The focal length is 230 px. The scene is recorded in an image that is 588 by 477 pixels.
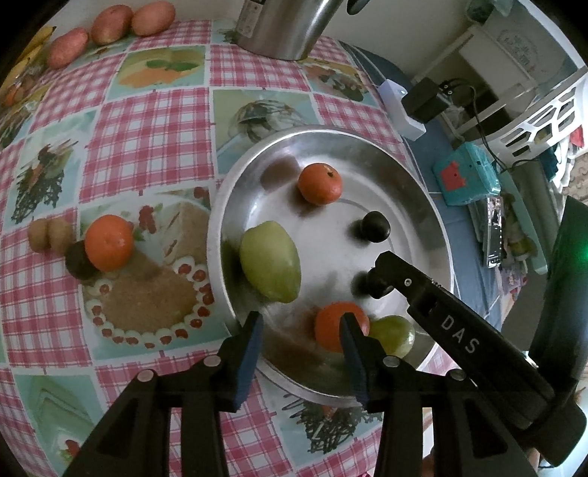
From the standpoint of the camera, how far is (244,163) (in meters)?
0.15

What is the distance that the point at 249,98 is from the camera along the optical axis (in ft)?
0.69

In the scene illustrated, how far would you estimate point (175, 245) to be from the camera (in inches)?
5.80

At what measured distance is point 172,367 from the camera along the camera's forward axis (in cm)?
12.1

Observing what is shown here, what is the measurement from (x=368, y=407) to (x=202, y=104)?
0.26 meters

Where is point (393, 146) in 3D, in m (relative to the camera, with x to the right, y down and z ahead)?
(0.132, -0.126, 0.272)

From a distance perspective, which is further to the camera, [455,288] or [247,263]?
[455,288]

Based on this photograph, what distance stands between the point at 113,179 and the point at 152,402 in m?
0.17

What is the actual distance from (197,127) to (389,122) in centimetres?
26.3

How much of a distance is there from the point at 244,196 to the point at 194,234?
0.147 ft

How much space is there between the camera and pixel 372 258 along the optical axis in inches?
8.05

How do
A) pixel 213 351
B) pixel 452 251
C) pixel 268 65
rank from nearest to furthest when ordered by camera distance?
pixel 213 351
pixel 268 65
pixel 452 251

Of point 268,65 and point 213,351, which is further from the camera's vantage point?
point 268,65

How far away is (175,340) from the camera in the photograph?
0.13 meters

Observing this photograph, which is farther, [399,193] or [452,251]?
[452,251]

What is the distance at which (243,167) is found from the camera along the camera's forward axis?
147mm

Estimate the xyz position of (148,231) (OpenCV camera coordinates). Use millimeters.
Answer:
(-105, -7, 142)

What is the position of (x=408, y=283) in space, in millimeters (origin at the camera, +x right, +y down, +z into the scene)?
(71, 27, 127)

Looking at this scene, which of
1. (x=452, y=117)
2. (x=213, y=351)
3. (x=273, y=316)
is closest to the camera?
(x=213, y=351)

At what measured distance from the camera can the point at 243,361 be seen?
75 mm

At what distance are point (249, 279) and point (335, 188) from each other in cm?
9.7

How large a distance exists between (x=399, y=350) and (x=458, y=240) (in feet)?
0.74

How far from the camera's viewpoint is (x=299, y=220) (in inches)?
7.39
